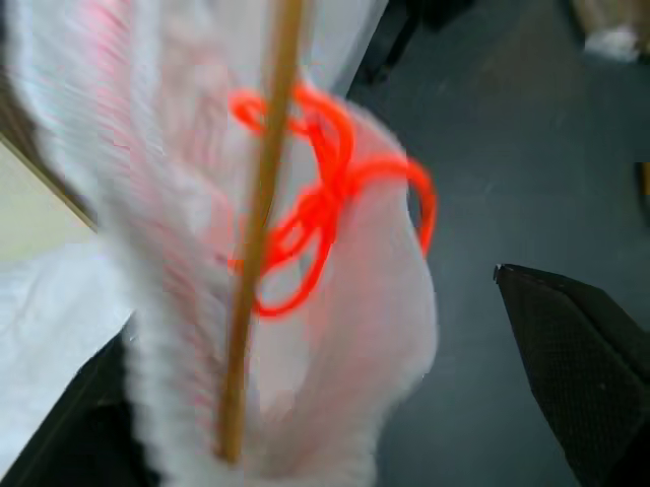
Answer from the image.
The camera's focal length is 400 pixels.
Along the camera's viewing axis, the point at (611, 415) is 6.3 centimeters out.
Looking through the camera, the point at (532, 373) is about 8.8 centimeters away.
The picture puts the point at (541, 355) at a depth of 8.4 centimeters.
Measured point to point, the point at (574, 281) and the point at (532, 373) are 2.3 centimeters apart.
